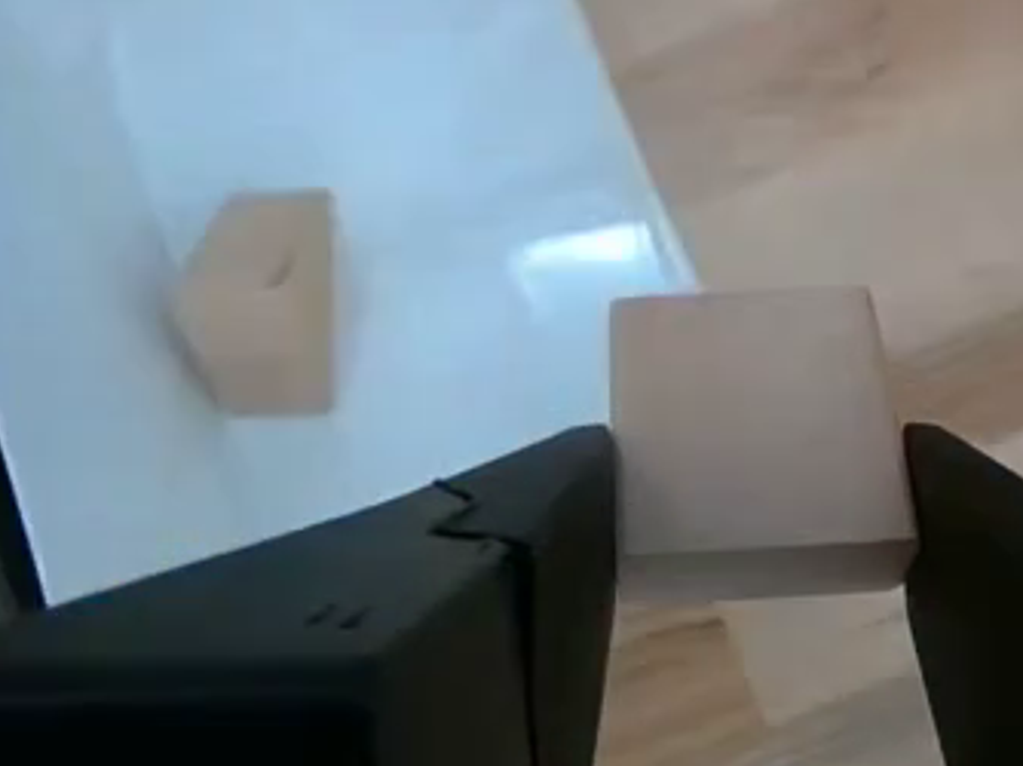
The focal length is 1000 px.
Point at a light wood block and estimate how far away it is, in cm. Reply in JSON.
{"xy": [751, 436], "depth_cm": 10.5}
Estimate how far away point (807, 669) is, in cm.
25.4
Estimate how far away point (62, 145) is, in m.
0.23
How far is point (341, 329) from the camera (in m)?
0.27
